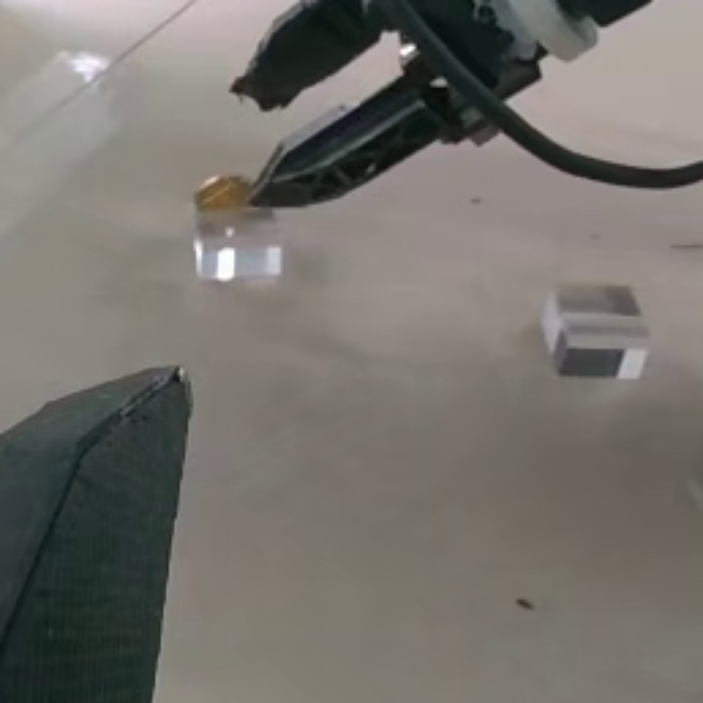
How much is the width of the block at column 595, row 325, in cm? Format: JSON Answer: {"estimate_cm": 3.3}
